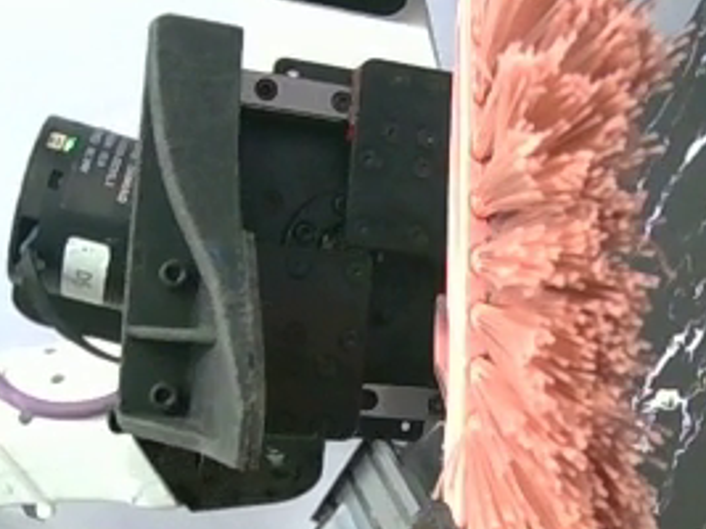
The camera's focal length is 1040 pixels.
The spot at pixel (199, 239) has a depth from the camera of 22.7cm.
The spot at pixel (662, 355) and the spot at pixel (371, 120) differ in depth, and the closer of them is the spot at pixel (371, 120).
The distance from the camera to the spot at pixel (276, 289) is 26.0cm.
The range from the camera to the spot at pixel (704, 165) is 68.5cm.
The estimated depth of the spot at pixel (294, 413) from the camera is 26.5cm.
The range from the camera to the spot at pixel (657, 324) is 64.5cm.
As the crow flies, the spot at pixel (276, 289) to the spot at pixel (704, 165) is 50.1cm.
